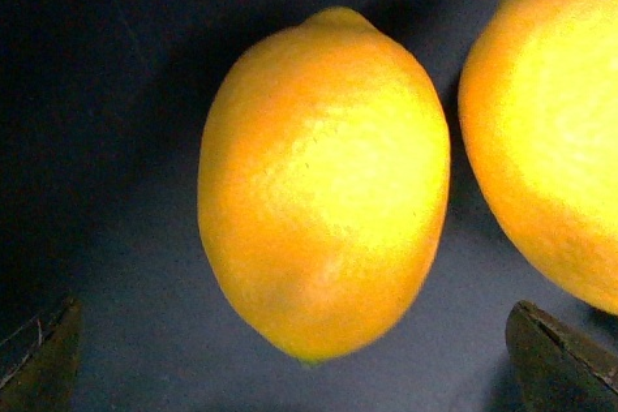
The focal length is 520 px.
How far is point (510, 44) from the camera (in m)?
0.108
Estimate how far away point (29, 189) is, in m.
0.184
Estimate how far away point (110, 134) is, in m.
0.175
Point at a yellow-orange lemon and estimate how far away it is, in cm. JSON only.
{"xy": [322, 181], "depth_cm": 10.3}
